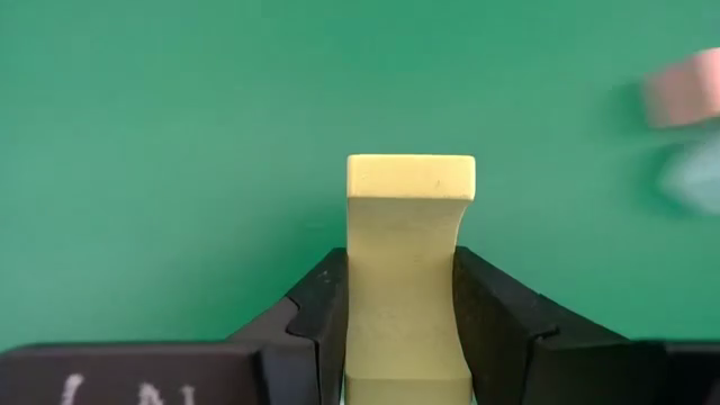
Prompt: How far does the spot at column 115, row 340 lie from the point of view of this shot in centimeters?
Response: The spot at column 115, row 340 sits about 13.4 centimeters away.

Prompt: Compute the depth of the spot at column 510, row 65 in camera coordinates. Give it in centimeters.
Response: Estimated at 17.8 centimeters.

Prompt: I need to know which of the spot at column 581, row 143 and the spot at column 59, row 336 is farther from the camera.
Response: The spot at column 581, row 143 sits farther back.

